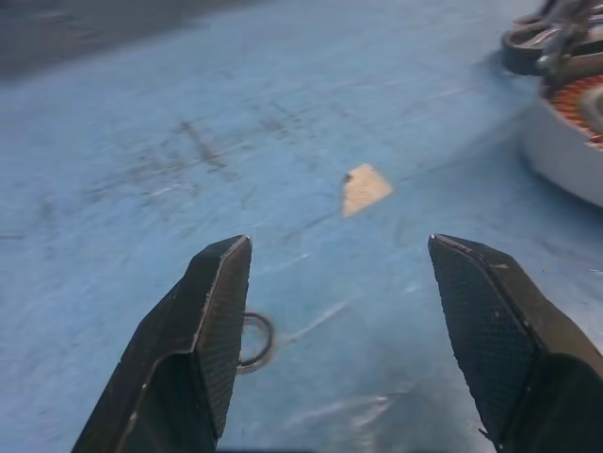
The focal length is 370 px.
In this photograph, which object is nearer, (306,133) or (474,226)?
(474,226)

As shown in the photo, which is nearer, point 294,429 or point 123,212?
point 294,429

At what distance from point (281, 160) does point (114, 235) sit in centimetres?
8.8

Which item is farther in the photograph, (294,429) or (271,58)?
(271,58)

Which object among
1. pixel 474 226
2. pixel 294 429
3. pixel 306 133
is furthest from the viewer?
pixel 306 133

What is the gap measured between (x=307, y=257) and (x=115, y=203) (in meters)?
0.103

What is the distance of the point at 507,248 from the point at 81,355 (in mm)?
160

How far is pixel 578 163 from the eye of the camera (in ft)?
0.451

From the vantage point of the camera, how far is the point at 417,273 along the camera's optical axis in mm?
138

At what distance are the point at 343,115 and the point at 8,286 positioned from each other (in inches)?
7.25

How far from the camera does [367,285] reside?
13.7 cm

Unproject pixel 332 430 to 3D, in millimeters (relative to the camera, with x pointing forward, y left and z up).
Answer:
(104, -9, -58)

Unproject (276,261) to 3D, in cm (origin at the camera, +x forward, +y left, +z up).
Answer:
(14.8, 1.0, -1.4)

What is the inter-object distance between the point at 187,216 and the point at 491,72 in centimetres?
21.1

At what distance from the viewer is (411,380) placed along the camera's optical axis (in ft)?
0.366

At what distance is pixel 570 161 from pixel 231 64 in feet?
0.759

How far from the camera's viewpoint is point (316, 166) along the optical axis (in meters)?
0.189

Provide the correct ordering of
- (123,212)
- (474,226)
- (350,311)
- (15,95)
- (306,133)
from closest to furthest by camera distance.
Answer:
(350,311)
(474,226)
(123,212)
(306,133)
(15,95)

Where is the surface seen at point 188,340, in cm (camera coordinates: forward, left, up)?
(6.1, 1.9, -1.9)

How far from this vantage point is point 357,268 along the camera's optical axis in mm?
142

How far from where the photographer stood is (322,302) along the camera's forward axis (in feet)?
0.438

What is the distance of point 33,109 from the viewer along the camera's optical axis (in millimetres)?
259

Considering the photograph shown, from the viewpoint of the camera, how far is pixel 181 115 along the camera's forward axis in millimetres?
236
